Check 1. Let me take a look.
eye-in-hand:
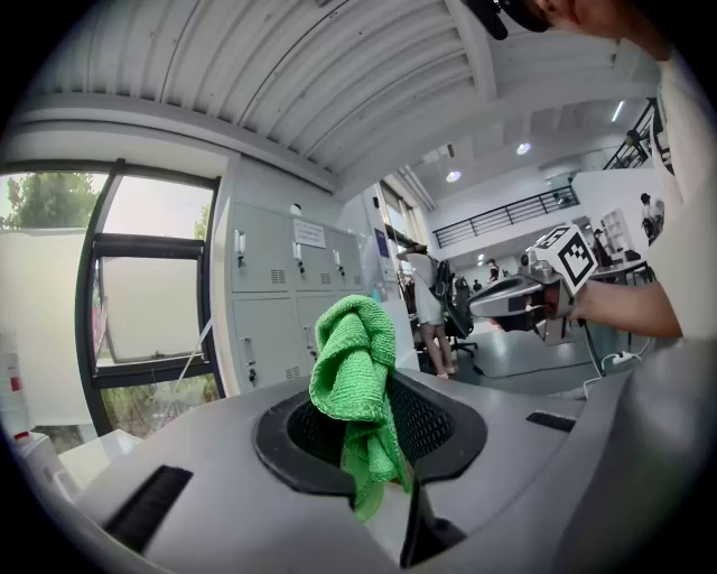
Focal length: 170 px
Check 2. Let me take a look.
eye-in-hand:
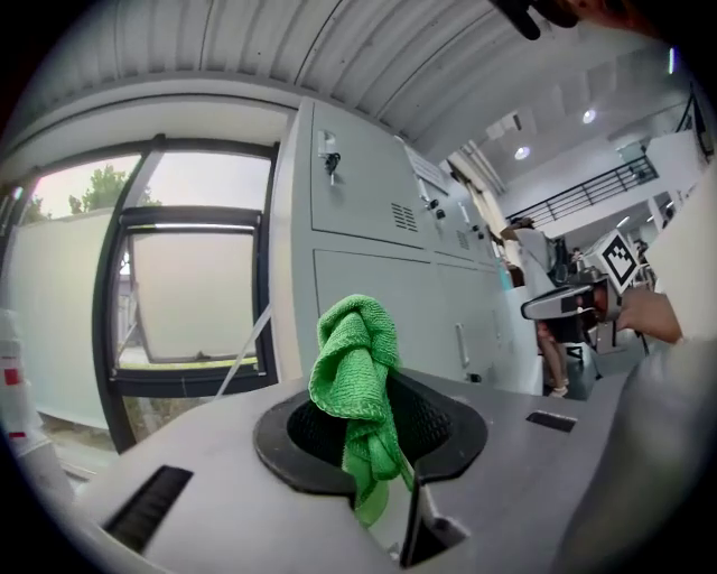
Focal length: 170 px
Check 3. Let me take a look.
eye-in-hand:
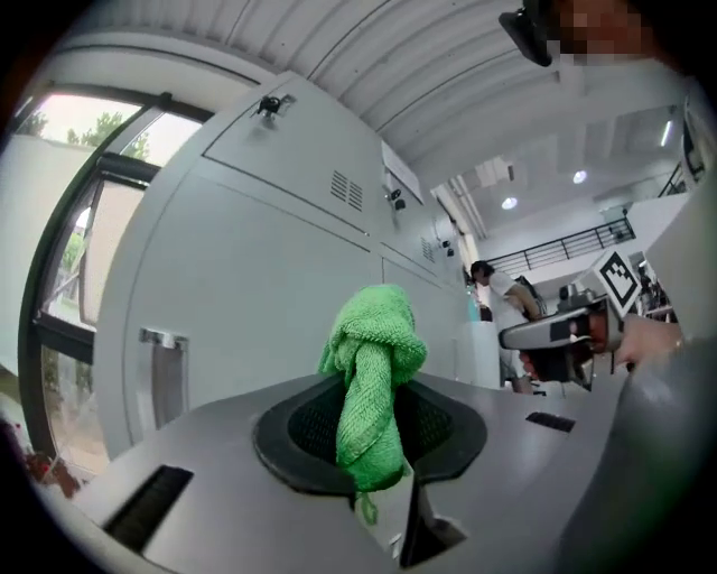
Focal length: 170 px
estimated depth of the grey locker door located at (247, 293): 0.5 ft.
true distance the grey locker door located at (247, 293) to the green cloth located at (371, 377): 0.4 ft.
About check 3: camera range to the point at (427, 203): 2.0 ft.
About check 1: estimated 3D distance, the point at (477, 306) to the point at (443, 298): 5.8 ft.
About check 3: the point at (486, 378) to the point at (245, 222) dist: 3.3 ft.
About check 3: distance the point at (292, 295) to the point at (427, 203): 2.1 ft.
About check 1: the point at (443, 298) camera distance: 5.9 ft.
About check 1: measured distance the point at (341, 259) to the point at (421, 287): 3.9 ft.
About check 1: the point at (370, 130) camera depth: 4.5 ft.
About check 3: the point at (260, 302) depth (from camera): 0.5 ft.
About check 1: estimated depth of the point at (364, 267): 5.2 ft.
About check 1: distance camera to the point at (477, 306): 0.7 ft.
